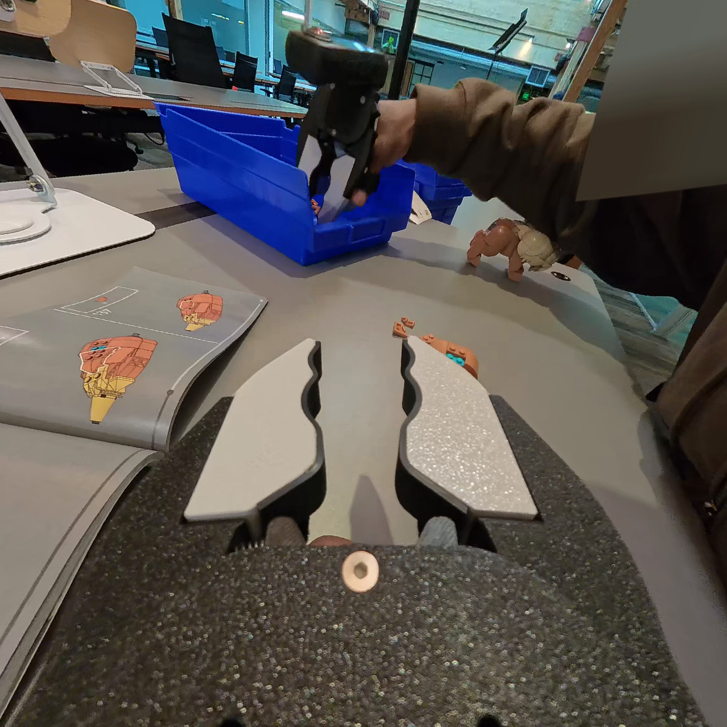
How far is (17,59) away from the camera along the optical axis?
144.9 cm

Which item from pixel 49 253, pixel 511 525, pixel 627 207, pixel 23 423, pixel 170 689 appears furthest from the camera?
pixel 627 207

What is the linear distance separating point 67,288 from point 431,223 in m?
0.575

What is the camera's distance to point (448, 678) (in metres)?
0.039

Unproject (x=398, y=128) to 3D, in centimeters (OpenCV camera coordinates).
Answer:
(4.1, -27.9, 36.2)

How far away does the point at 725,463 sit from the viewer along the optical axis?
0.205 metres

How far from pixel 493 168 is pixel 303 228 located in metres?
0.259

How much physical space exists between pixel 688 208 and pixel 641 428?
0.739 feet

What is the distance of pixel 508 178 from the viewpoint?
0.393 metres

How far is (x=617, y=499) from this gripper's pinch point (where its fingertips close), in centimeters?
21.9

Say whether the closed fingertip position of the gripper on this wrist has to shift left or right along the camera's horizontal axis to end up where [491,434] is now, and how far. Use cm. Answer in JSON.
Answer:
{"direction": "right", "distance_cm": 3.4}

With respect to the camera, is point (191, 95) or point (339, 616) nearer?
point (339, 616)

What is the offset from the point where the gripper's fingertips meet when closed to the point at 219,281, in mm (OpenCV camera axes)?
(-145, -74, 165)

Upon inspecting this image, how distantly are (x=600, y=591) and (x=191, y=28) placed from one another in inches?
136.95

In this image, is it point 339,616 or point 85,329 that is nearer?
point 339,616

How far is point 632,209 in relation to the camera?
1.104ft

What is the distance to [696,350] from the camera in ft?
0.859

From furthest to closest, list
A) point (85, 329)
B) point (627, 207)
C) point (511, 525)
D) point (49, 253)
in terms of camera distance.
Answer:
point (627, 207)
point (49, 253)
point (85, 329)
point (511, 525)

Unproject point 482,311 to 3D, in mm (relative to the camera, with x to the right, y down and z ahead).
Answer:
(151, -66, 384)

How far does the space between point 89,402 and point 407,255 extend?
417 millimetres

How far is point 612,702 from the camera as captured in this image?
38 millimetres

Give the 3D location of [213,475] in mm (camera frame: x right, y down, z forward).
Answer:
(-34, 26, 70)

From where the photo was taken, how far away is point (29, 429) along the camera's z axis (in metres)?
0.150

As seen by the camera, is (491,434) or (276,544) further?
(491,434)

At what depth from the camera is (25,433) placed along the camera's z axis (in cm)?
14.6

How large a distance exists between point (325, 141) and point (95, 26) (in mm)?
1768

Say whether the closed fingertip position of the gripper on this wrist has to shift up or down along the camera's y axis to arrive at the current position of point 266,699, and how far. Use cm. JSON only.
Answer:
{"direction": "down", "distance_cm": 5.1}
